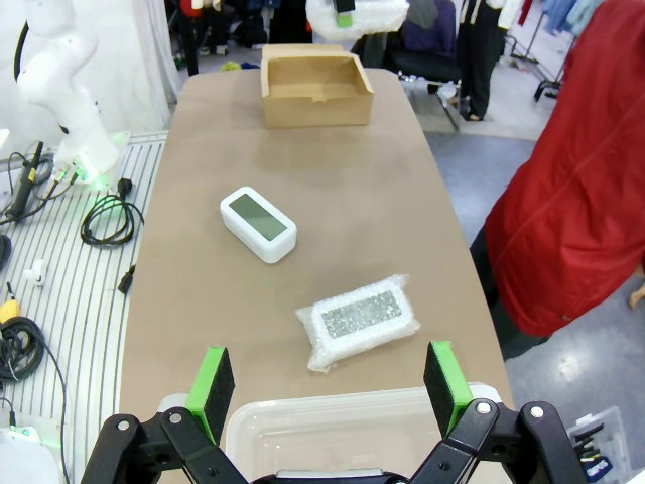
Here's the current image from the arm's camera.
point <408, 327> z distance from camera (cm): 50
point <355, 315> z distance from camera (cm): 50
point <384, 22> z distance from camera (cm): 48
